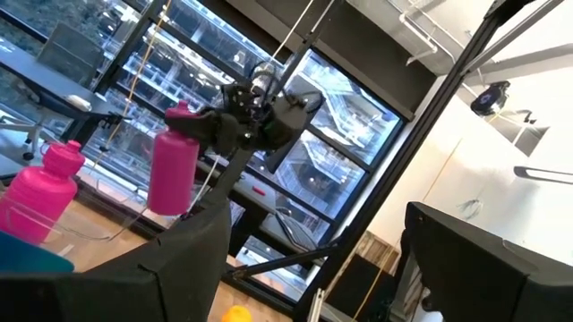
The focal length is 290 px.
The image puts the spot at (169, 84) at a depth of 9.9 ft.
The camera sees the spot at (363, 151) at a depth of 10.7 ft.
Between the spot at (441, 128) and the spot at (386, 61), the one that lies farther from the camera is the spot at (386, 61).
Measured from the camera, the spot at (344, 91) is 10.4 ft away.
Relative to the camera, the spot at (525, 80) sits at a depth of 7.6 ft.
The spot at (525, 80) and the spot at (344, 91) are 5.1 ft apart.
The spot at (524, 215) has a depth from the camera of 7.3 ft.
